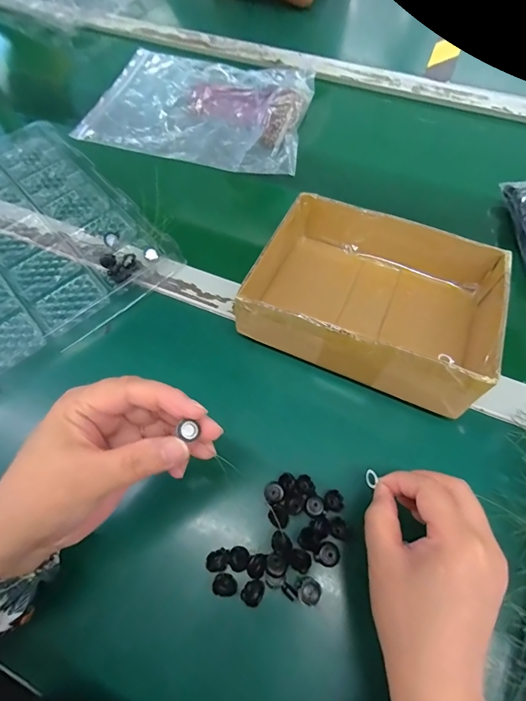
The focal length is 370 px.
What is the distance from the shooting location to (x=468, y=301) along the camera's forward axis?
0.362 metres

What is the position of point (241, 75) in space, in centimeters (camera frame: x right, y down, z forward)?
(-3.2, -41.8, 55.8)

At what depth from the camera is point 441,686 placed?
0.578 ft

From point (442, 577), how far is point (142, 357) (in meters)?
0.303

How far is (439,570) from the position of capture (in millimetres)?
192

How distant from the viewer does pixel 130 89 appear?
580 millimetres

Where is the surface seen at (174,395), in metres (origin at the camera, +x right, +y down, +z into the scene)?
(-0.046, 0.024, 0.191)

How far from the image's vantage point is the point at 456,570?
0.190 meters

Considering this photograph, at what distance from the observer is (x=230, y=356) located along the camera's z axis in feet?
1.229

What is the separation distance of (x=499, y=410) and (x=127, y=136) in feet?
1.872

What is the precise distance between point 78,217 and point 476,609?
1.626 feet

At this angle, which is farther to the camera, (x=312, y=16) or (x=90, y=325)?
(x=312, y=16)

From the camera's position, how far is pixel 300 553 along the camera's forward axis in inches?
10.56

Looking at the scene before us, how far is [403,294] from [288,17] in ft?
2.478

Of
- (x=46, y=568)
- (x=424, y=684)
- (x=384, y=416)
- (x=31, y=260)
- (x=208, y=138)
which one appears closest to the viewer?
(x=424, y=684)

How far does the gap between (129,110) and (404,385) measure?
56.2 cm

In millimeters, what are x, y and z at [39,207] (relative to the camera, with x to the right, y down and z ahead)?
(-264, -168, 433)

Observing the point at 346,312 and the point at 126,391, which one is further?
the point at 346,312

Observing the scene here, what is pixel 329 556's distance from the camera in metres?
0.259

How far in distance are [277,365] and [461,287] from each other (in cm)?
20.2

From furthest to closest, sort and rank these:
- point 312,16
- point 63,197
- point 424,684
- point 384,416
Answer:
point 312,16 > point 63,197 > point 384,416 > point 424,684

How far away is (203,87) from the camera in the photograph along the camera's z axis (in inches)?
21.61

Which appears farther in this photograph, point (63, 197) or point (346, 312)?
point (63, 197)
